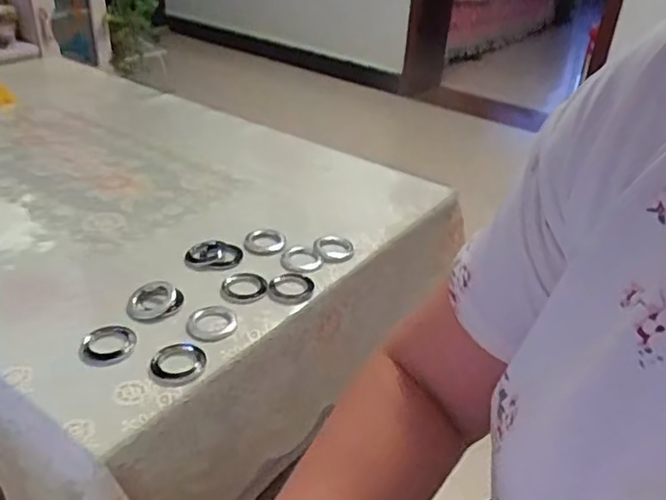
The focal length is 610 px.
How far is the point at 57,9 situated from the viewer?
221.0cm

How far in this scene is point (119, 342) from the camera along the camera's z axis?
0.75m

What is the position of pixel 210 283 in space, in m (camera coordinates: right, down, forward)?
(-0.171, 0.047, 0.856)

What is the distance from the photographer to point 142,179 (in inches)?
44.99

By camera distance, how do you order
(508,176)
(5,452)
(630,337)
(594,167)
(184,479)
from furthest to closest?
(508,176) → (5,452) → (184,479) → (594,167) → (630,337)

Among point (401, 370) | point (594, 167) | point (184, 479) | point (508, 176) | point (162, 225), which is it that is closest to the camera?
point (594, 167)

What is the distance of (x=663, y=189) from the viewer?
24.7 centimetres

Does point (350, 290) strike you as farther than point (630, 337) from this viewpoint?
Yes

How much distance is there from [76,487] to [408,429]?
48.2cm

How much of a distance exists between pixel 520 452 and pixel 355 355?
0.71 meters

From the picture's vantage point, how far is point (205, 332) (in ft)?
2.55

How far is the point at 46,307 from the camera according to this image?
821mm

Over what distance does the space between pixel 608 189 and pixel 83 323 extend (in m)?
0.73

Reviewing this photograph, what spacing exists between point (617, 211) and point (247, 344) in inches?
21.94

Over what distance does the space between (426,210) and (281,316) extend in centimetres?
36.3

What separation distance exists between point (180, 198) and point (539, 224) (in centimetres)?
85.8

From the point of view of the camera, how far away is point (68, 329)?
81.7cm

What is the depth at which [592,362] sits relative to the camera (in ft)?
0.86

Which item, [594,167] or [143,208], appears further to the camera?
[143,208]

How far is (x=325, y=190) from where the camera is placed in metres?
1.12

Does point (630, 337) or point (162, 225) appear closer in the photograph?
point (630, 337)

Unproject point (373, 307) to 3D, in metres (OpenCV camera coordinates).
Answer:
(0.066, 0.094, 0.997)

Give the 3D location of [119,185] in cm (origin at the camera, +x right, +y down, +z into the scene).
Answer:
(-39.0, -11.7, 111.9)
